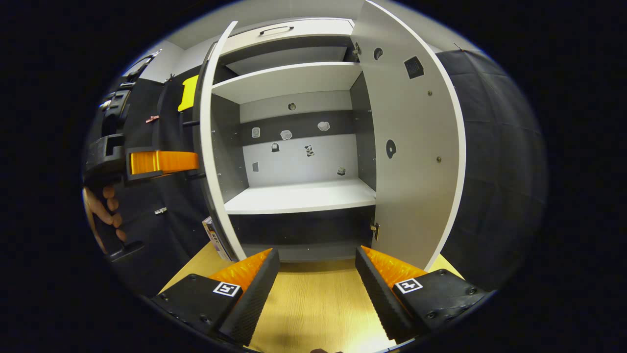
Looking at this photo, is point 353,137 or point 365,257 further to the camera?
point 353,137

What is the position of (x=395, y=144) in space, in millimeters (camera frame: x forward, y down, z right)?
(264, -79, 156)

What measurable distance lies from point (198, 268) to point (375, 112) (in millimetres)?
984

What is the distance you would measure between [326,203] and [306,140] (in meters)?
0.351

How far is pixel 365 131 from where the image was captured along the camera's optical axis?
0.492 metres

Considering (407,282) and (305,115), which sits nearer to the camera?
(407,282)

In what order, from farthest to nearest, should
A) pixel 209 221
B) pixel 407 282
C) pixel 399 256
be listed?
pixel 209 221 > pixel 399 256 > pixel 407 282

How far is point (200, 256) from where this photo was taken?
568 millimetres

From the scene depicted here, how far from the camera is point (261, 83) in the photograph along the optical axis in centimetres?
43.1

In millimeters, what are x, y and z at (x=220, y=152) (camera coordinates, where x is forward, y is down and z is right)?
(487, -114, -340)

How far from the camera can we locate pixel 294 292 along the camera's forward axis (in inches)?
15.50

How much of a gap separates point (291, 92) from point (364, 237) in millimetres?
751

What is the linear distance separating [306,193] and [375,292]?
0.470 metres

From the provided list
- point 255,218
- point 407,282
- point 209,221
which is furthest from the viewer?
point 255,218

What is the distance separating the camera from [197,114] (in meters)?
0.349

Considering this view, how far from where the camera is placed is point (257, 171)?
0.695 metres

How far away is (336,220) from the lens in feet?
2.360

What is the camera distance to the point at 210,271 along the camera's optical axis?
0.473m

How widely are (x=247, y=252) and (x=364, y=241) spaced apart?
466mm

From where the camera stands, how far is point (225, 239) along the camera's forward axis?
457mm

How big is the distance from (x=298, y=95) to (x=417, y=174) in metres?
0.618

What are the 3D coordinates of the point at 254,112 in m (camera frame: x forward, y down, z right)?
(0.620, -0.358, -0.276)
